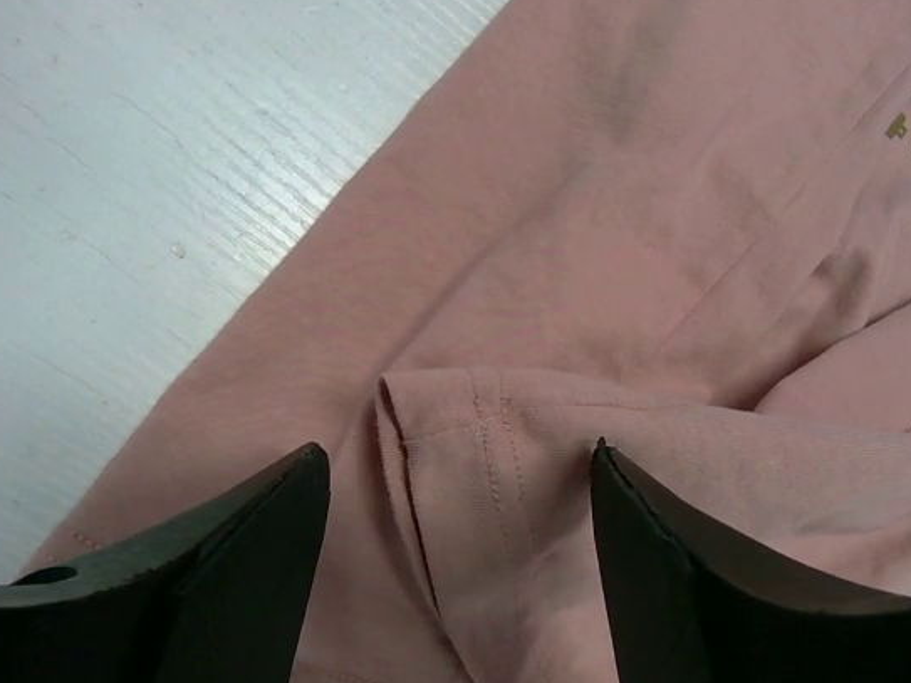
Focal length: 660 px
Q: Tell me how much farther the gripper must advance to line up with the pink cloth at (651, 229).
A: About 7.7 centimeters
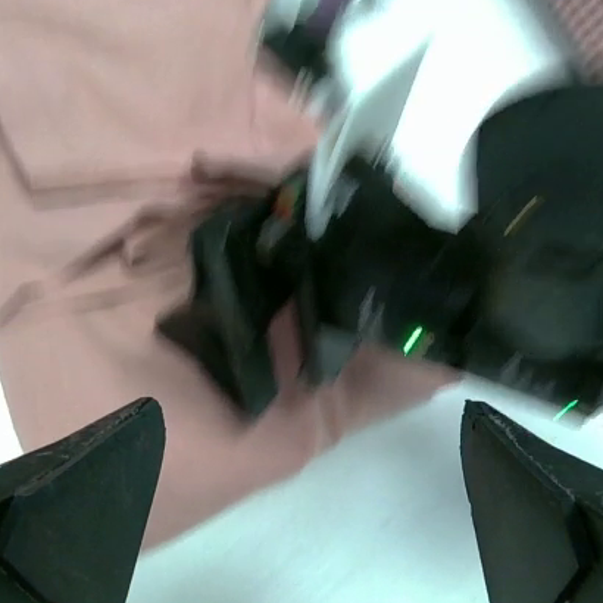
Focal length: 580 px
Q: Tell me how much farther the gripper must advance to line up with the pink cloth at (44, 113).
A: About 19.5 centimeters
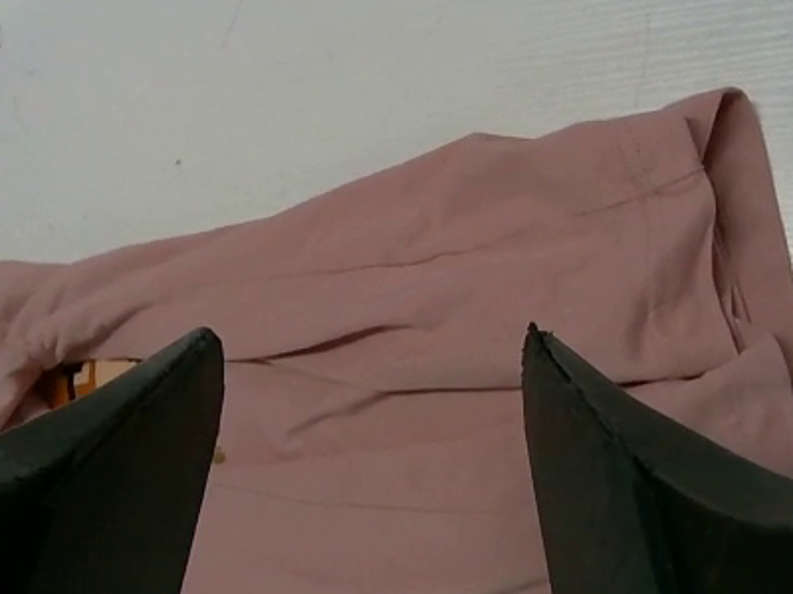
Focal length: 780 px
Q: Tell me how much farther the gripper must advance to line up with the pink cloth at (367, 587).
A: About 1.9 centimeters
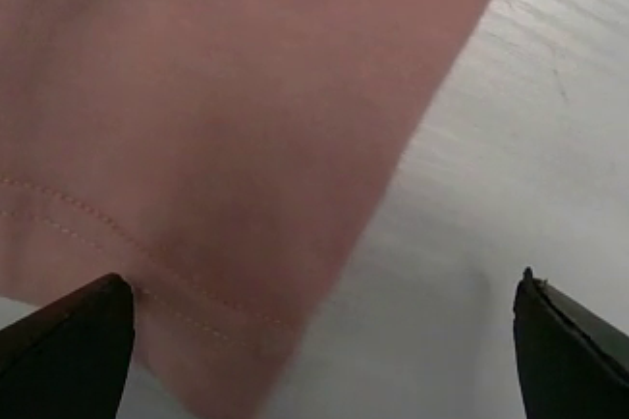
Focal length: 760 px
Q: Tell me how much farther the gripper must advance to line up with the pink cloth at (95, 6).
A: About 4.5 centimeters
